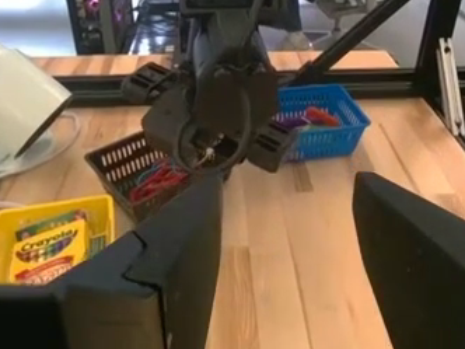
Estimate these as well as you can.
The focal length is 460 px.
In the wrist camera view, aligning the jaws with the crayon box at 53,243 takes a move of 20.3 cm left and 21.1 cm down.
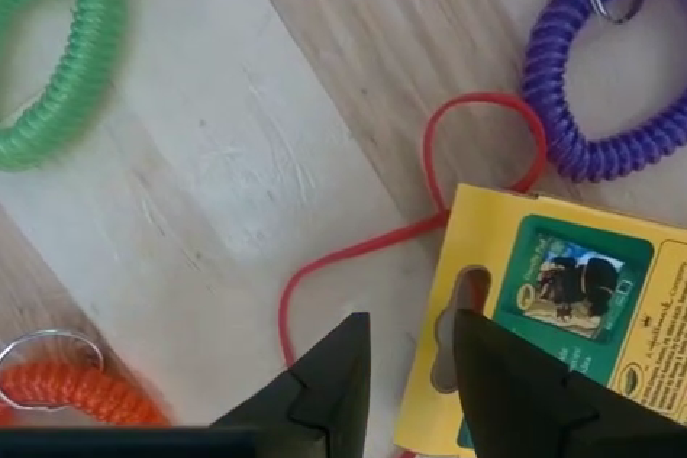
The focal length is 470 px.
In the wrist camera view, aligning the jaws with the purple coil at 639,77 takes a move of 5.7 cm right and 5.6 cm up.
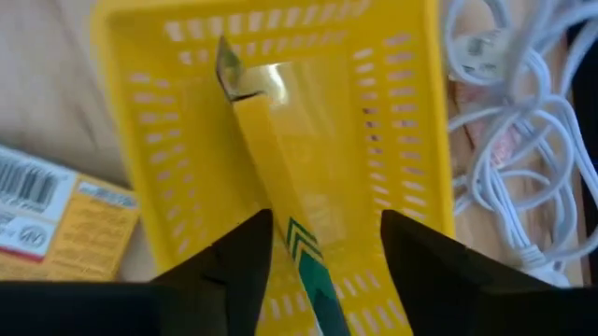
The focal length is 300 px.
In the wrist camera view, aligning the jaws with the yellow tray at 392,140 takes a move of 3.3 cm right and 1.9 cm up.
